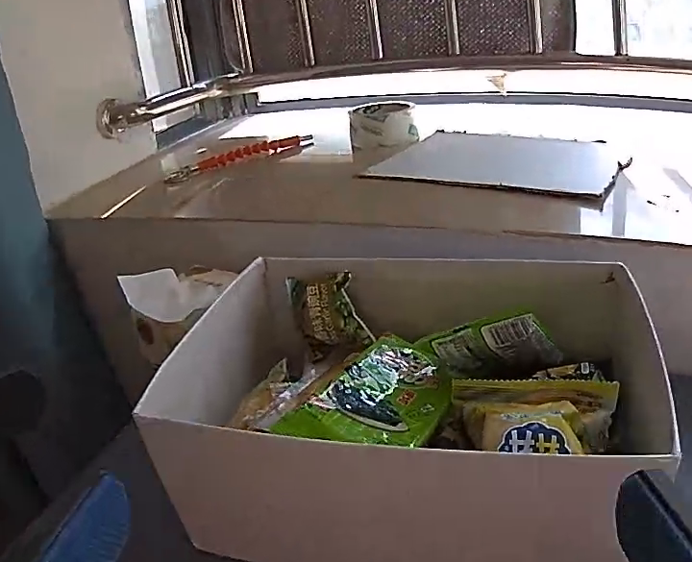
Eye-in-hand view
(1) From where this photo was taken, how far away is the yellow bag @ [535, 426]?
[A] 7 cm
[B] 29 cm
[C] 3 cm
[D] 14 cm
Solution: B
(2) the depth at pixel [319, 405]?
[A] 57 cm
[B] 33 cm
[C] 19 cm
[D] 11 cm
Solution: B
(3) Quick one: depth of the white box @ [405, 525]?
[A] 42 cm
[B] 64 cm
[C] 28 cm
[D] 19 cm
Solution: C
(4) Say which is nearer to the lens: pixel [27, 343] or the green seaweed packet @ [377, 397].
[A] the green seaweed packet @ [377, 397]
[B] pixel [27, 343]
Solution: A
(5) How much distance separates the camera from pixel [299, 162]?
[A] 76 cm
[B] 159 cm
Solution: A
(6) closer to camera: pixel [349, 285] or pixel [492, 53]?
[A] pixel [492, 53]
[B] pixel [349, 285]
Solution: B
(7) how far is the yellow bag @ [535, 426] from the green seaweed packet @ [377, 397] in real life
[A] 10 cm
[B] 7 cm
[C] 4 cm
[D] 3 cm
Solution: A
